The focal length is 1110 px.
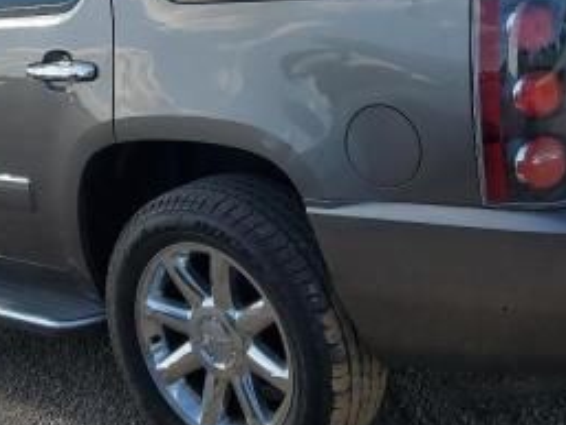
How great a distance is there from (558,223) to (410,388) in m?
1.26

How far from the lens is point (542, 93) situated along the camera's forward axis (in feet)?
7.86

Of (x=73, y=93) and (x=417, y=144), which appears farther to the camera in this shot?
(x=73, y=93)

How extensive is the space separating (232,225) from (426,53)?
2.27 feet

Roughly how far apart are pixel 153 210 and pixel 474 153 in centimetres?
96

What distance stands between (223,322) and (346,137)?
68cm

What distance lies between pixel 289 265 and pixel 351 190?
28 centimetres

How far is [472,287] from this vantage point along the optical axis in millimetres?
2529

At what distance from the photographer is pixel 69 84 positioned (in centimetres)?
311

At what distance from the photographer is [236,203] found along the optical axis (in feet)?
9.31

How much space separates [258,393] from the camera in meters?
3.05

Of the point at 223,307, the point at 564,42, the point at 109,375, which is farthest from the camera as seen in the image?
the point at 109,375

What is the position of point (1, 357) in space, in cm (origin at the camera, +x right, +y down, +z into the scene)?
(-103, 53, 407)

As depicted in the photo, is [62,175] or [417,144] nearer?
[417,144]

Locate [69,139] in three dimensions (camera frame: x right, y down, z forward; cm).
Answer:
(-62, -21, 315)

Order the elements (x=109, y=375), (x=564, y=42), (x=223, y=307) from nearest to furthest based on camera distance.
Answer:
(x=564, y=42) < (x=223, y=307) < (x=109, y=375)

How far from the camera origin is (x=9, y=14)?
10.9 feet

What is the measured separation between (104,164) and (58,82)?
0.27 meters

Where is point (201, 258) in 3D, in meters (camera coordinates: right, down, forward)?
(-0.22, 0.12, 3.03)

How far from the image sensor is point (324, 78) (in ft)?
8.53

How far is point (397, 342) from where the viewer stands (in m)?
2.70

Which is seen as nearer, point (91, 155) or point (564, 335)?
point (564, 335)

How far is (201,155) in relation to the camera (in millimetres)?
3178
